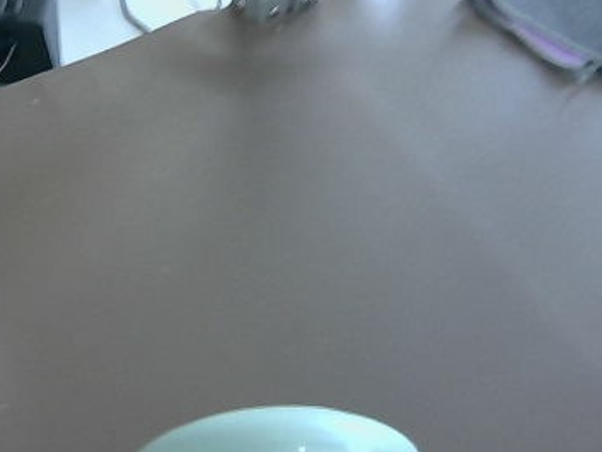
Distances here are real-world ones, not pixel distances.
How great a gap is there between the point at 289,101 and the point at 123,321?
0.614 ft

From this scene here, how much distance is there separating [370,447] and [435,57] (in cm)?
45.7

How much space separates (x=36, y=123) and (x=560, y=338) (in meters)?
0.34

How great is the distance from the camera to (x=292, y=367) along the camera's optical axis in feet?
1.43

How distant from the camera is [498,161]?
0.53 m

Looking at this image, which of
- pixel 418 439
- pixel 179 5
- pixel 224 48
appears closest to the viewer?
pixel 418 439

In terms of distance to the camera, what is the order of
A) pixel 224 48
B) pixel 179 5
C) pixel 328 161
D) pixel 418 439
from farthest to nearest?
pixel 179 5
pixel 224 48
pixel 328 161
pixel 418 439

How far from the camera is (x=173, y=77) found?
1.721 feet

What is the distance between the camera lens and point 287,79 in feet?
1.76

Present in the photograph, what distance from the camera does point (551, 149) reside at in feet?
1.76

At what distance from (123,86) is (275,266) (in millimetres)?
163

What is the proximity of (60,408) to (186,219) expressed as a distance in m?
0.13

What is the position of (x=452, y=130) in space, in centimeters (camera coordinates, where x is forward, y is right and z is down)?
(53.4, 10.0, -6.4)

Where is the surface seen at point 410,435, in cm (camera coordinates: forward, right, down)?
(42.7, 5.5, 10.7)

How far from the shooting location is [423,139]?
0.53m

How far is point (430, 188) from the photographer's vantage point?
0.51m

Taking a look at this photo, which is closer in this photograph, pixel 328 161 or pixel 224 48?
pixel 328 161

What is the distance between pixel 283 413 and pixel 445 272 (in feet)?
1.14

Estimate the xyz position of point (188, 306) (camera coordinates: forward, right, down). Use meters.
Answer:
(0.445, -0.063, 0.045)

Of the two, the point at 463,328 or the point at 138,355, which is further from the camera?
the point at 463,328

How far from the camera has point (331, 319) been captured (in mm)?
453

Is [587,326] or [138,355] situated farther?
[587,326]

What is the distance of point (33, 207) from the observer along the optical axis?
0.46m
